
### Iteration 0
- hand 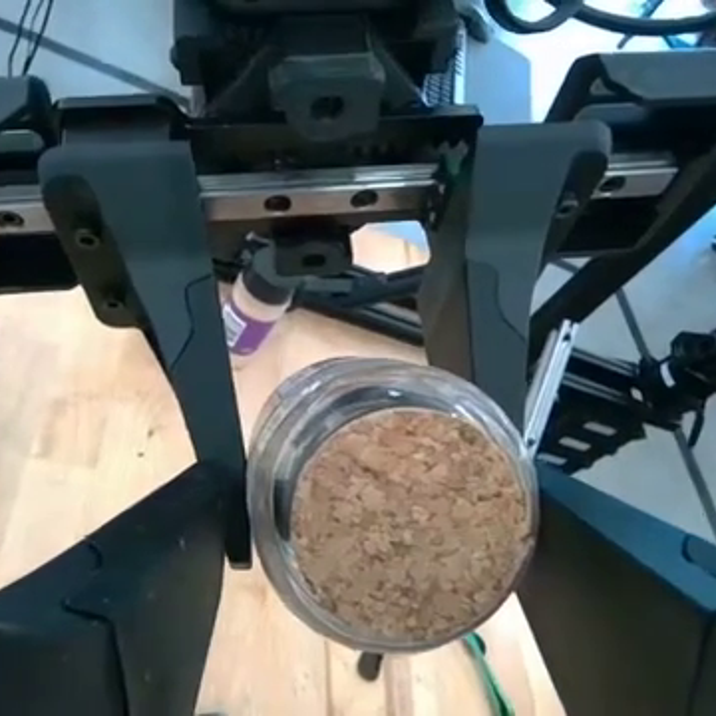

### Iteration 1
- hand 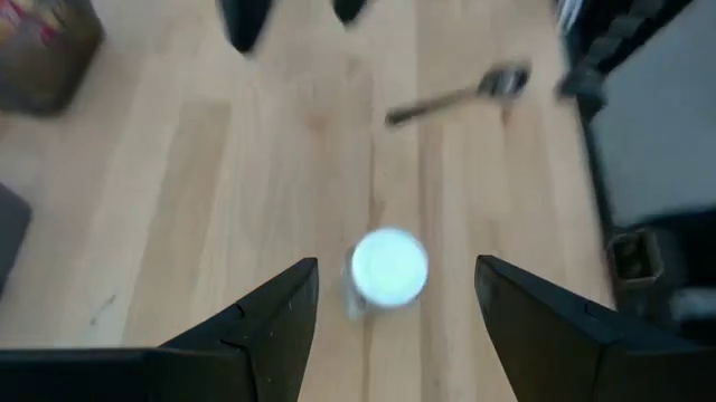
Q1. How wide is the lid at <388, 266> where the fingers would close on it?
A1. 4.5 cm

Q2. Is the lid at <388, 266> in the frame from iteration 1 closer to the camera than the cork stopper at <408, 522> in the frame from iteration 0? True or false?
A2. false

